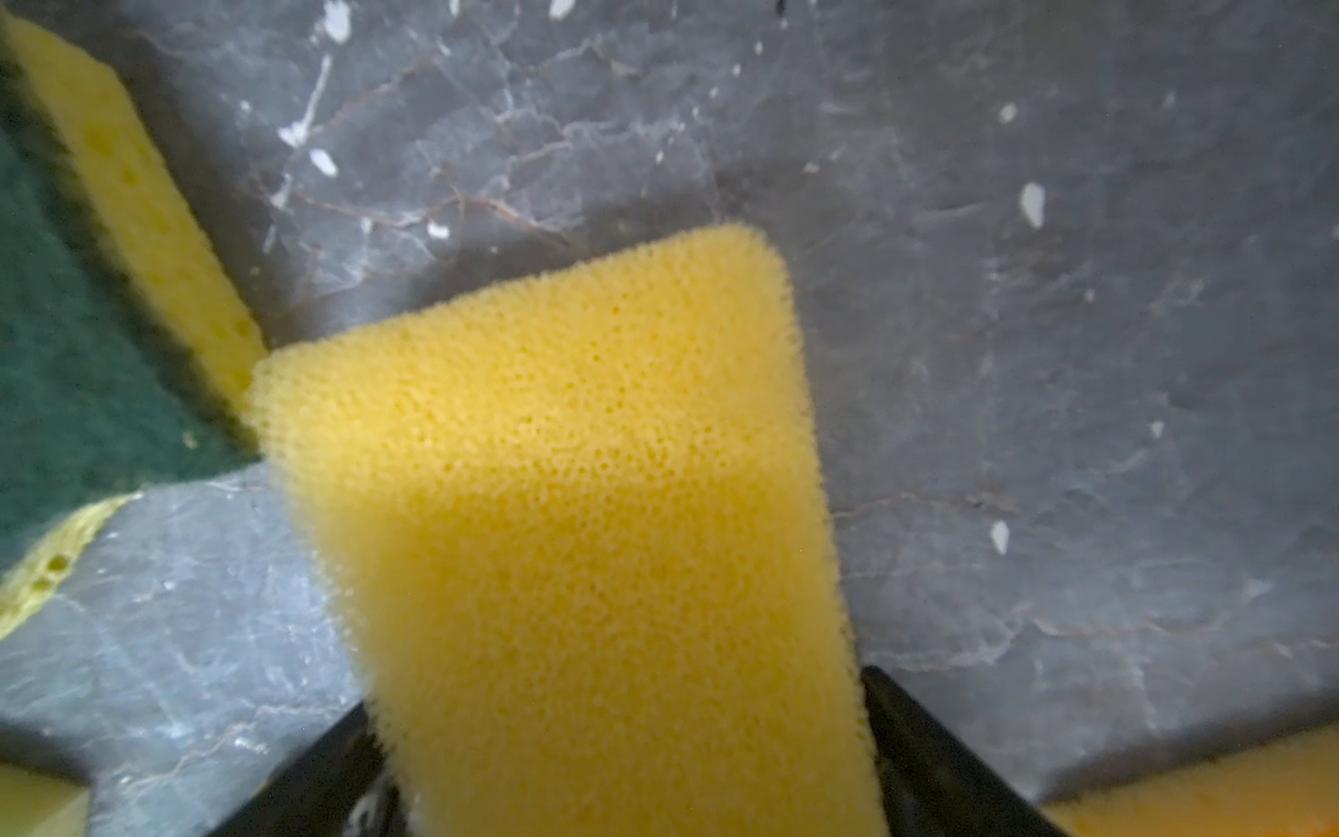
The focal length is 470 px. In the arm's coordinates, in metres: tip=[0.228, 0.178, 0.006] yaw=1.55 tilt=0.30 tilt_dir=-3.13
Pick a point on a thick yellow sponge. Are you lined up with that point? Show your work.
Thick yellow sponge: at (1174, 809)
Going straight down, the gripper lands at: (648, 683)
Gap right in the image ≈ 0.106 m
Gap up in the image ≈ -0.021 m
Image right, in the arm's axes = (cos(yaw), sin(yaw)) = (cos(1.55), sin(1.55)) = (0.021, 1.000)
Image up, in the arm's axes = (-sin(yaw), cos(yaw)) = (-1.000, 0.021)
Move = gap right * image right + gap up * image up = 0.106 * (0.021, 1.000) + (-0.021) * (-1.000, 0.021) = (0.023, 0.106) m
Goal = tip + move = (0.228, 0.178) + (0.023, 0.106) = (0.251, 0.284) m
Length of the move = sqrt(0.023^2 + 0.106^2) = 0.108 m
Lined up (within 0.02 m)? 0.108 >= 0.02, so no
